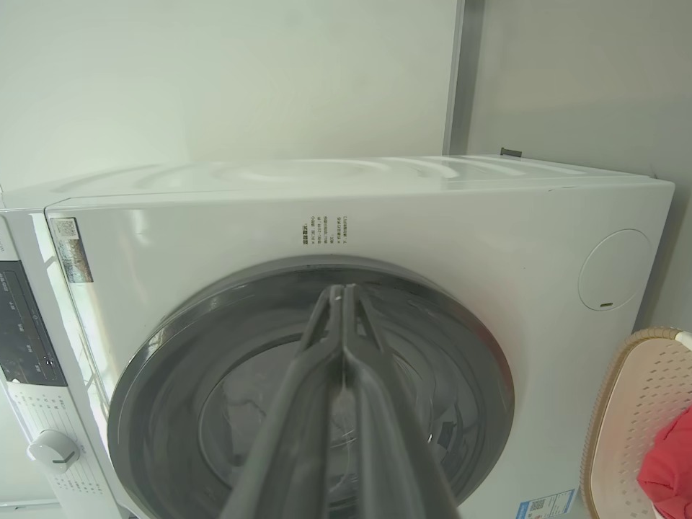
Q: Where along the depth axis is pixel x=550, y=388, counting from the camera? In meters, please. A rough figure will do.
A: I'd say 0.49 meters.
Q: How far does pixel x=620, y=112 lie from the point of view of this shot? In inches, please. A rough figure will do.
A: Depth: 21 inches.
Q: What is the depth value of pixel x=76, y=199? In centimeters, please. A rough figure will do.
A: About 38 centimeters.
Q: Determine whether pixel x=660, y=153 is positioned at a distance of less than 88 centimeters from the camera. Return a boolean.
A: True
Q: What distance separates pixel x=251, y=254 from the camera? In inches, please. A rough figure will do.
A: 15 inches or so.
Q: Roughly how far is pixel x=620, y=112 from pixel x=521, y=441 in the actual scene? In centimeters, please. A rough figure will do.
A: My estimate is 53 centimeters.
